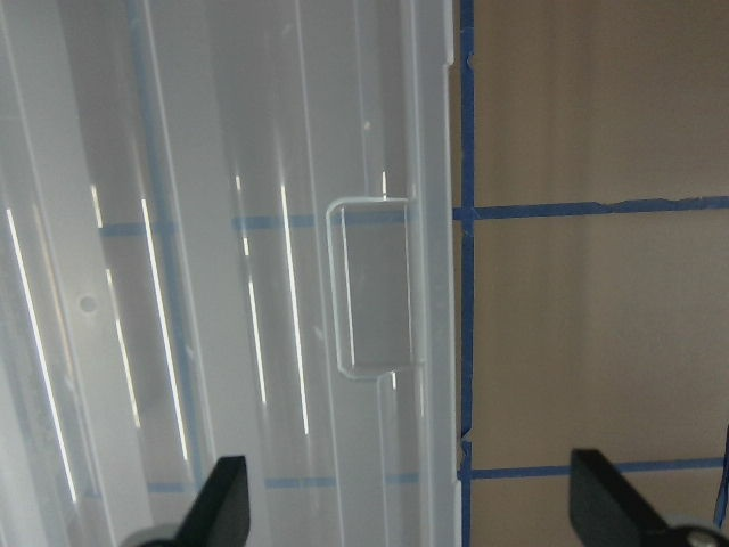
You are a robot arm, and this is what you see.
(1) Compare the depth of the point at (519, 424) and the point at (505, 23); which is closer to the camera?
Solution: the point at (505, 23)
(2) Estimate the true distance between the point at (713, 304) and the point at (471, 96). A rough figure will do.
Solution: around 27 cm
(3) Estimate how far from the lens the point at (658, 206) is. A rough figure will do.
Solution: around 42 cm
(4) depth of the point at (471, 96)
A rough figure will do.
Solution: around 40 cm
